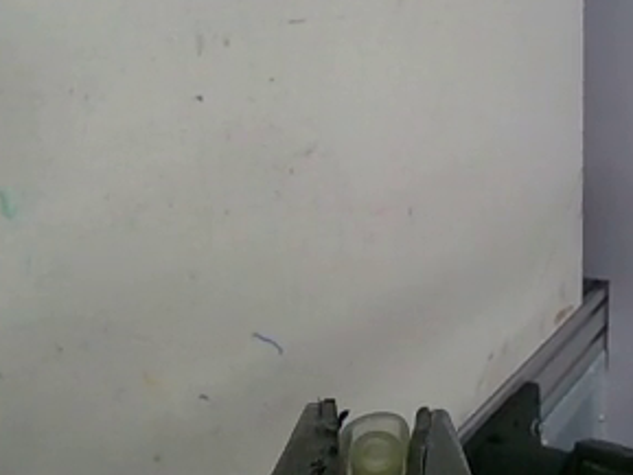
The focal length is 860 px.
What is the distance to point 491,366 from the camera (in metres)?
0.61

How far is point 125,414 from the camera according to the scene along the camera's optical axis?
1.076ft

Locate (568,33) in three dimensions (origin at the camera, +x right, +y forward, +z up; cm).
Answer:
(20.3, 67.2, 16.5)

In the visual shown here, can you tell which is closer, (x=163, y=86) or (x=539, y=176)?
(x=163, y=86)

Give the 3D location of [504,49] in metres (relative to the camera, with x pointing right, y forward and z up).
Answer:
(0.129, 0.576, 0.129)

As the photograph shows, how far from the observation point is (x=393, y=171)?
1.541 feet

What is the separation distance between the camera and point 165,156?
0.33 meters

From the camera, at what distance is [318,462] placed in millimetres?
109

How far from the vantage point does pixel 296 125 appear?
395mm

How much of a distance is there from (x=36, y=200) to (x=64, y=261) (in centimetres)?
2.4

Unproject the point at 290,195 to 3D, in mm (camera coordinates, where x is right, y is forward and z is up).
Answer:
(-11, 397, 19)

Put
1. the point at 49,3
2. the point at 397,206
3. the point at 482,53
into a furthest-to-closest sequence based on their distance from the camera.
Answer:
the point at 482,53, the point at 397,206, the point at 49,3

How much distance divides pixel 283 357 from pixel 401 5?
0.20 metres

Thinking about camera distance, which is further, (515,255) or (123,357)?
(515,255)

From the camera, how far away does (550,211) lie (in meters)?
0.68

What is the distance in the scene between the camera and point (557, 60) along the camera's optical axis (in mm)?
659

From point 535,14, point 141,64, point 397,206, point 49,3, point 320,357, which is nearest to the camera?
point 49,3

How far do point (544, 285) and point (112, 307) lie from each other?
0.45 meters

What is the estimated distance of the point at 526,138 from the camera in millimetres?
621

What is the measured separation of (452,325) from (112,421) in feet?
0.91

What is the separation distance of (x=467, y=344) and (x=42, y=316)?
1.107 ft

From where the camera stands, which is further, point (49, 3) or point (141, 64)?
point (141, 64)

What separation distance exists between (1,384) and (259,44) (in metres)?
0.17
